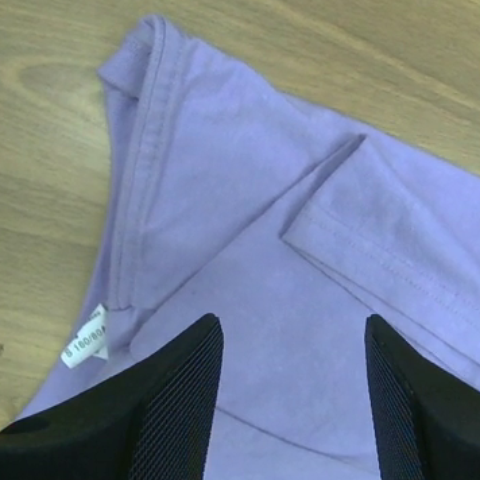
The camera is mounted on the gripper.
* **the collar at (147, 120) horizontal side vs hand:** left
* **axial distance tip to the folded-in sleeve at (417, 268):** 3 inches
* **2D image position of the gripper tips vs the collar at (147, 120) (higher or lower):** lower
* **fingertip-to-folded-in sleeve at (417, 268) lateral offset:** right by 2 inches
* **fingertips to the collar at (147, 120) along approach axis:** 3 inches
